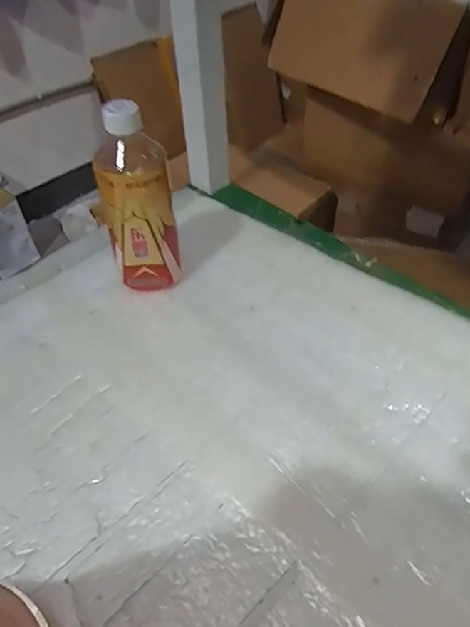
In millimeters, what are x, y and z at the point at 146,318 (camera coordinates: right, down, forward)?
(-89, 5, 494)

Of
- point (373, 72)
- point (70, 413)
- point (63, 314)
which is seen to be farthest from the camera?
point (373, 72)

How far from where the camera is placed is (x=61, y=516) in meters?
0.364

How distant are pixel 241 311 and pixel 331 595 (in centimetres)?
25.9

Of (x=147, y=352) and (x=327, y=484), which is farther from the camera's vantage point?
(x=147, y=352)

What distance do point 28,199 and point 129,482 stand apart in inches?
67.22

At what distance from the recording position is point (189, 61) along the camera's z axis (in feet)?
1.861

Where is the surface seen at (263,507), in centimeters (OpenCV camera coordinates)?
(2.1, 14.3, 36.3)

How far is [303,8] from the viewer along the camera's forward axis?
1464 mm

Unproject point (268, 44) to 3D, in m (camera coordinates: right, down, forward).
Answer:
(0.102, -0.809, 1.483)

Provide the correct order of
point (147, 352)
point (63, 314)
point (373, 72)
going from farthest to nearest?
1. point (373, 72)
2. point (63, 314)
3. point (147, 352)

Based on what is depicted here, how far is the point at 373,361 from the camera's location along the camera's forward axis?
0.454 meters

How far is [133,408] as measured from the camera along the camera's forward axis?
0.426 m

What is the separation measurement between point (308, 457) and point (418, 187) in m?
1.238

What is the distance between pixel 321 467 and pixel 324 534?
5.2 cm

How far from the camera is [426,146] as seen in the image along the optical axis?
1.309m

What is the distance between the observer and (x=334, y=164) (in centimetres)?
160.0

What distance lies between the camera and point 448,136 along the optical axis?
129.2 cm

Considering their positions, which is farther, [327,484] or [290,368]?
[290,368]

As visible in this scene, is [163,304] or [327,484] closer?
[327,484]

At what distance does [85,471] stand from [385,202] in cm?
137.0

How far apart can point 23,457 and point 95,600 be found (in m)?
0.129

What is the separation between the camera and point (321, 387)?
43.6 centimetres
